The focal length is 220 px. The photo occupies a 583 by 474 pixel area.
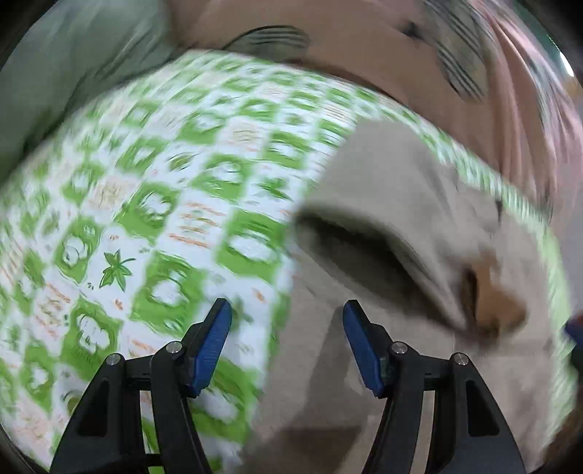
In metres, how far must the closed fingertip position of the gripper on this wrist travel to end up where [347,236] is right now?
0.063

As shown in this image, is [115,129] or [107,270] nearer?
[107,270]

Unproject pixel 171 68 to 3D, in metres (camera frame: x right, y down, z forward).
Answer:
(-0.176, -0.268, 0.228)

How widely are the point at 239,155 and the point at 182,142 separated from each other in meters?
0.058

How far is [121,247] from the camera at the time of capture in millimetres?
124

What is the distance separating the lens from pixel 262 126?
20.0cm

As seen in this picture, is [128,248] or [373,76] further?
[373,76]

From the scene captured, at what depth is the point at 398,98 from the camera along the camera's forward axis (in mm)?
272

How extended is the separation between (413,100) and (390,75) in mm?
58

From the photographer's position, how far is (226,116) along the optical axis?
198 mm

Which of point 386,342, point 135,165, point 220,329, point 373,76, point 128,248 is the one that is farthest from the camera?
point 373,76

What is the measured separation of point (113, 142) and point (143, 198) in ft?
0.316

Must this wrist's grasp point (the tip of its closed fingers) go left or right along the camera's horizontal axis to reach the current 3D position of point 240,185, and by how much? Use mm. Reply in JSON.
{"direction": "left", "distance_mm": 35}

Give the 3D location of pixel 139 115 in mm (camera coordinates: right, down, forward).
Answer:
(-164, -144, 179)

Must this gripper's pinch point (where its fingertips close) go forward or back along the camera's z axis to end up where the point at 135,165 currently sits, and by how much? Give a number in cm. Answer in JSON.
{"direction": "forward", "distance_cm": 2.4}

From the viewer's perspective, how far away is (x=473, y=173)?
292mm

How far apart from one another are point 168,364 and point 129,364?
2.1 centimetres

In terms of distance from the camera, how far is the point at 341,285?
14.1 centimetres

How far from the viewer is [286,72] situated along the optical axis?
0.260 m

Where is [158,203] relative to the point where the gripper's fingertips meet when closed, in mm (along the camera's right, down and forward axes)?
(-95, -65, 15)

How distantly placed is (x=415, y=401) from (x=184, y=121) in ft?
0.860

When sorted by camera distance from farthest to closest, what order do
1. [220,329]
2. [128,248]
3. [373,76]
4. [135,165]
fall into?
[373,76]
[135,165]
[128,248]
[220,329]

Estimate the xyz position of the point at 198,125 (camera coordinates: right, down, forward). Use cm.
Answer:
(-8.7, -11.6, 18.6)

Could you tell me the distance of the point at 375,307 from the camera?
136mm

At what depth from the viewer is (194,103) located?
199 millimetres

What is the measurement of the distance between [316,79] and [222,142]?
0.654 feet

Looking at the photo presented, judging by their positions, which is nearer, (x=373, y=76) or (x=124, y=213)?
(x=124, y=213)
